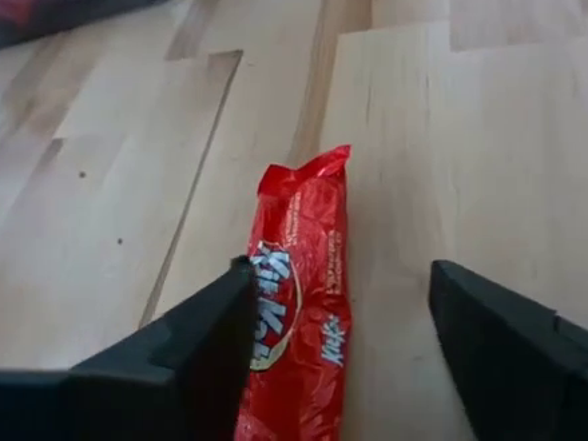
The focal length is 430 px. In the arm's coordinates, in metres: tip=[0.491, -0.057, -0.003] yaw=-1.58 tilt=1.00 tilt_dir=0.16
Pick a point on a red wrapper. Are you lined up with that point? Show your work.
Red wrapper: at (298, 235)
Going straight down, the gripper lands at: (347, 280)
Error right in the picture: about -0.008 m
Error up in the picture: about 0.004 m
Picture right, in the arm's axes = (cos(yaw), sin(yaw)) = (cos(-1.58), sin(-1.58)) = (-0.009, -1.000)
Picture up, in the arm's axes = (-sin(yaw), cos(yaw)) = (1.000, -0.009)
Move = error right * picture right + error up * picture up = -0.008 * (-0.009, -1.000) + 0.004 * (1.000, -0.009) = (0.004, 0.008) m
Target = tip + move = (0.491, -0.057) + (0.004, 0.008) = (0.495, -0.049) m
Distance to move = sqrt(0.004^2 + 0.008^2) = 0.009 m
Lined up (within 0.02 m)? 0.009 < 0.02, so yes
